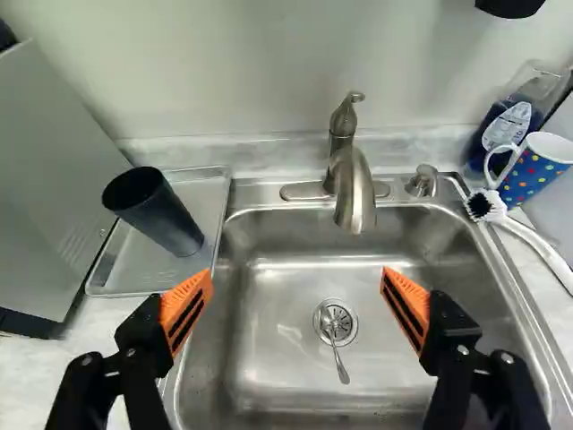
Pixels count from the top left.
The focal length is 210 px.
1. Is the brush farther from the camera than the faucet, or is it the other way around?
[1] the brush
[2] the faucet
1
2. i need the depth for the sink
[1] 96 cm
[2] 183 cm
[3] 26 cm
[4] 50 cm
4
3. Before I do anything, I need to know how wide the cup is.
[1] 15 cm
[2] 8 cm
2
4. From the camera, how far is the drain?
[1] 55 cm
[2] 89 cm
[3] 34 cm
1
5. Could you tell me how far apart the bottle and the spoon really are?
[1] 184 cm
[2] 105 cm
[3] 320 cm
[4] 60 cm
4
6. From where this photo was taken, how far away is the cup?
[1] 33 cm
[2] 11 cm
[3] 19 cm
1
